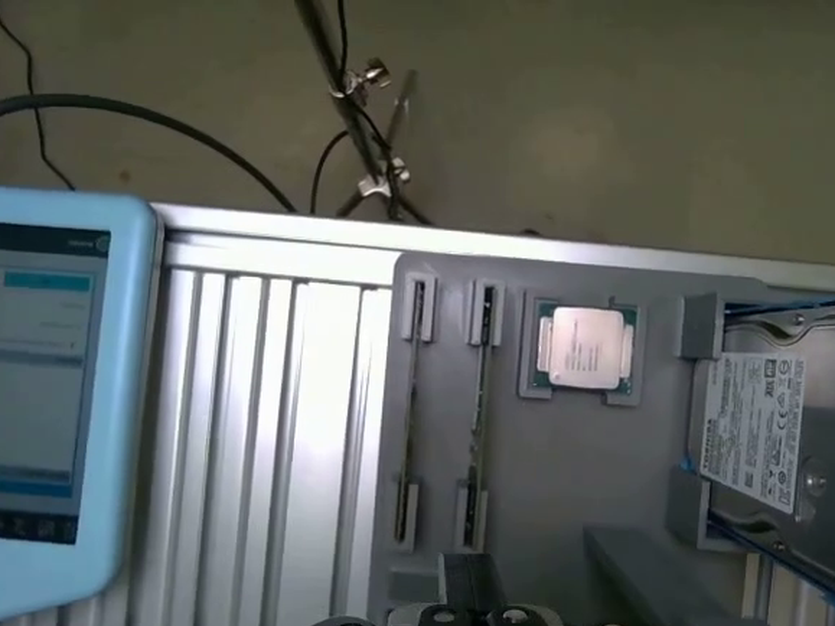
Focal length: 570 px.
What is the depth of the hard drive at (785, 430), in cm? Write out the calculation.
Physical span ≈ 10.1 cm
Edges: (785, 310), (785, 563)
Span in pixels = 563 - 310 = 253 px
Distance = focal length * physical span / span in pixels = 570 * 10.1 / 253 = 22.8 cm
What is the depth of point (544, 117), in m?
1.16
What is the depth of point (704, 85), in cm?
115.4
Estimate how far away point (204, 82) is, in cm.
117.2
